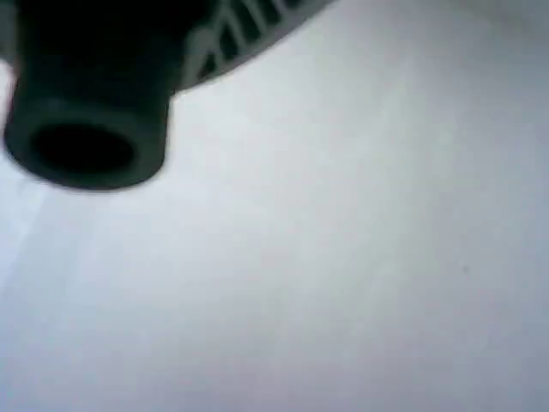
How far away from the viewer does the spot at pixel x=73, y=366 sit? -> 22.6 centimeters
30 centimeters: is the spot at pixel x=82, y=343 farther than that from the camera? True or false? -> false
How far is the spot at pixel x=473, y=331 from me, looking through this camera? -> 25.0 centimeters
Find the distance between the spot at pixel x=442, y=372 and the camera. -> 25.1 centimeters
